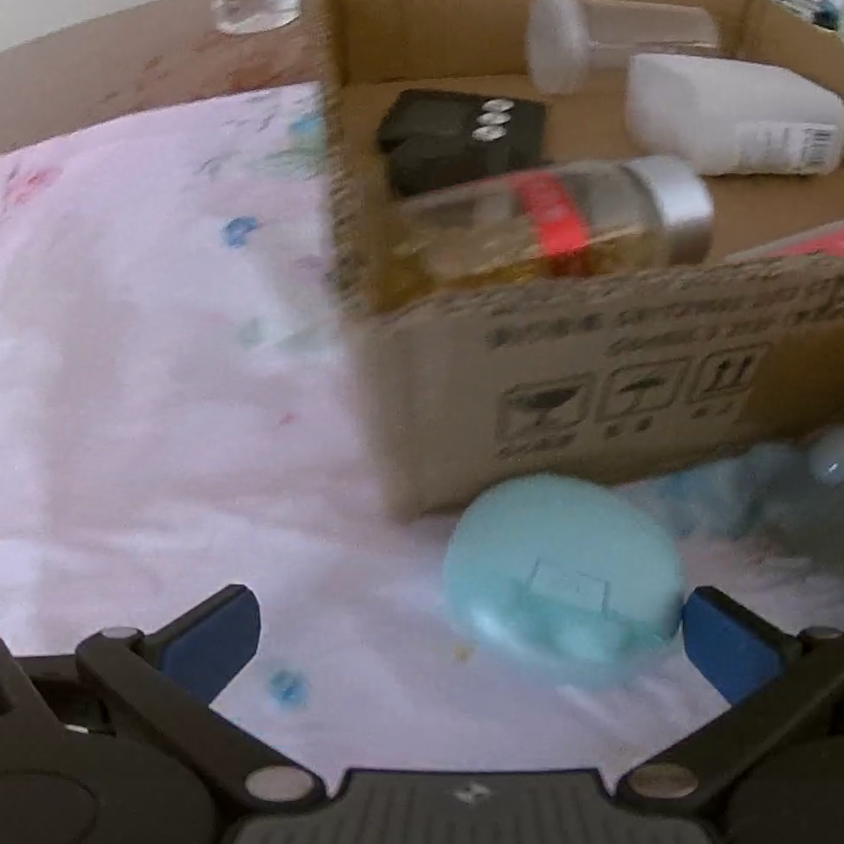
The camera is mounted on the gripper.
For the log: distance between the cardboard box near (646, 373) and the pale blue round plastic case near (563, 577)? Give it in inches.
about 1.9 in
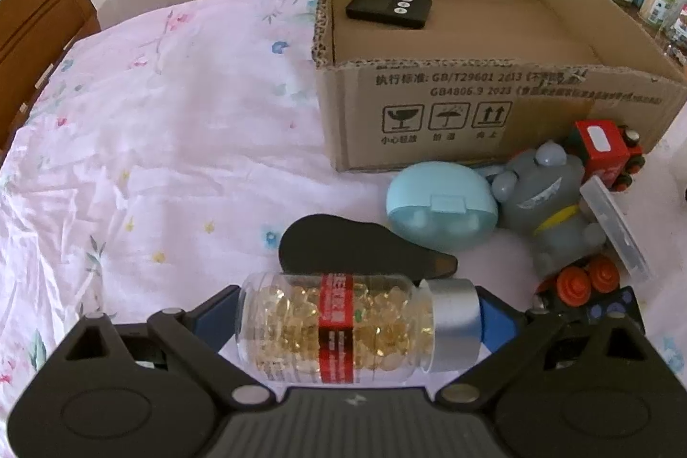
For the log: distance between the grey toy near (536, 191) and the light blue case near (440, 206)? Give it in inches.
about 1.9 in
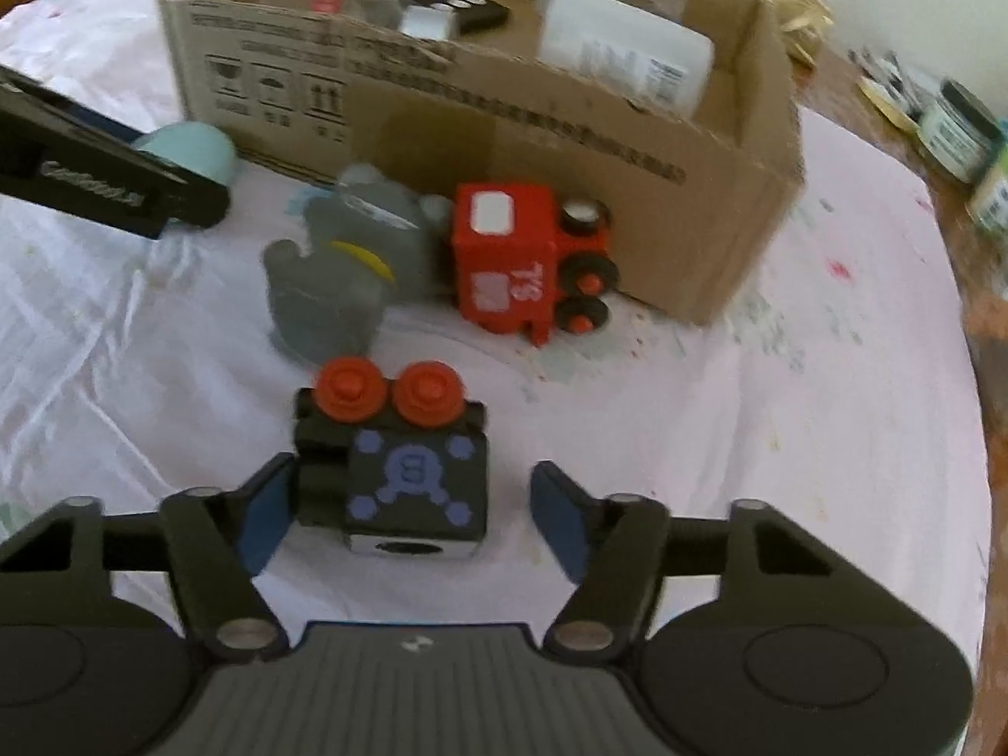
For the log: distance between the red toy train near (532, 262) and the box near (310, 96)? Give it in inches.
about 4.2 in
